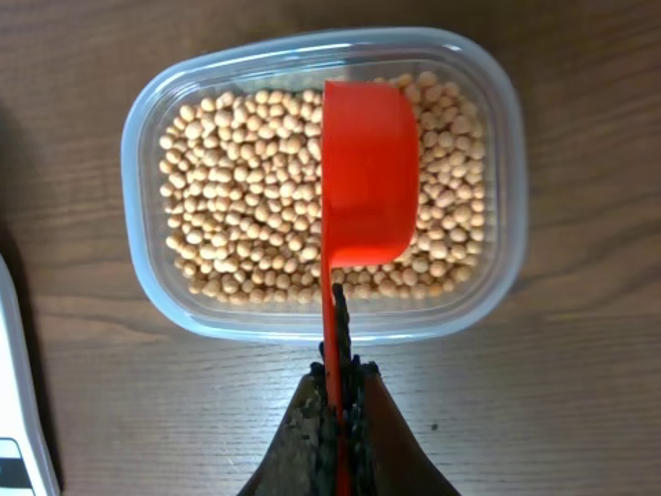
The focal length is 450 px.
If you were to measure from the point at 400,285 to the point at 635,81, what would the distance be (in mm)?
150

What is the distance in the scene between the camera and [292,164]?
0.640ft

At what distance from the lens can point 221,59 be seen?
0.569 ft

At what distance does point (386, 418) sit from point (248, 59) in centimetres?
14.8

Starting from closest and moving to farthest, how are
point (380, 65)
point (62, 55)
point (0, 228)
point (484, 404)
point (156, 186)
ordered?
1. point (380, 65)
2. point (156, 186)
3. point (484, 404)
4. point (62, 55)
5. point (0, 228)

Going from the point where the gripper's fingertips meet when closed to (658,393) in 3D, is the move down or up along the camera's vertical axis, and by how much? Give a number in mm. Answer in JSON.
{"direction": "down", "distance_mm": 39}

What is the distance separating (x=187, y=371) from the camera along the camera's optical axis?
27.6cm

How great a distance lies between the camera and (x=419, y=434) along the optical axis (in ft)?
0.828

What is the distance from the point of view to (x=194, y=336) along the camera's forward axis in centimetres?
27.2

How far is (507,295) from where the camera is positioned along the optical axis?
0.234 m

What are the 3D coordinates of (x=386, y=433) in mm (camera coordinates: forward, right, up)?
(68, 8, -28)

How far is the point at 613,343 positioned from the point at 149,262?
0.749 feet

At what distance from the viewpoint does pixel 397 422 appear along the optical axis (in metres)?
0.072

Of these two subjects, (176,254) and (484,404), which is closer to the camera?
(176,254)

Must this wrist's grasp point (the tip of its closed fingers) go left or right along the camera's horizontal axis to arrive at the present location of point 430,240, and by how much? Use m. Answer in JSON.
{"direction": "right", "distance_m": 0.043}

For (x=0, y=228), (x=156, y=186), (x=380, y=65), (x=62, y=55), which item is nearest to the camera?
(x=380, y=65)

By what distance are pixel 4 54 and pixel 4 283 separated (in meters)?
0.142

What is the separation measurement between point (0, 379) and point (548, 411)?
32.6 cm

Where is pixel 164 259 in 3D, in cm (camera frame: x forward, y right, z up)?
(19.6, -7.3, -0.5)

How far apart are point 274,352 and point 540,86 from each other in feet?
0.658

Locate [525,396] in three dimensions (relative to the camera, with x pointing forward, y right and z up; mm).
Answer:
(238, 104, -79)

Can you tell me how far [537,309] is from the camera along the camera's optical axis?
23.2 cm

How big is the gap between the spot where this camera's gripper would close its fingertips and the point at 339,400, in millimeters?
16

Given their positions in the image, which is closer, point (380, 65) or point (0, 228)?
point (380, 65)

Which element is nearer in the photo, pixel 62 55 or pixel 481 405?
pixel 481 405

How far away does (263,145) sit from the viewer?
0.648ft

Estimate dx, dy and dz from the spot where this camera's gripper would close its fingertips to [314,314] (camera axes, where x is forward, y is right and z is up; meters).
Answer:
(0.095, -0.006, 0.006)
